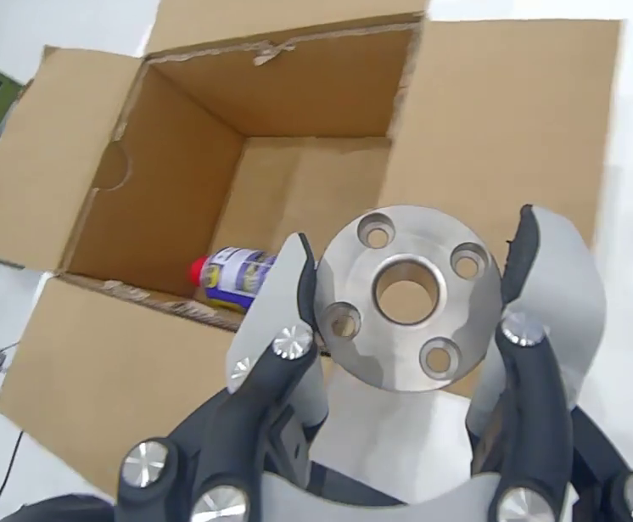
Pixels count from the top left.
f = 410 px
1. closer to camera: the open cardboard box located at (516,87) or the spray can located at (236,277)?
the open cardboard box
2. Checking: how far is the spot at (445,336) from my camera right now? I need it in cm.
10.9 cm
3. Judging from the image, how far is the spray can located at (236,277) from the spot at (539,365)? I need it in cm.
35.9 cm
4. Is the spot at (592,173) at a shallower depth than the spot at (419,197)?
yep
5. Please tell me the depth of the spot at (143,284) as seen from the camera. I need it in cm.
46.9 cm
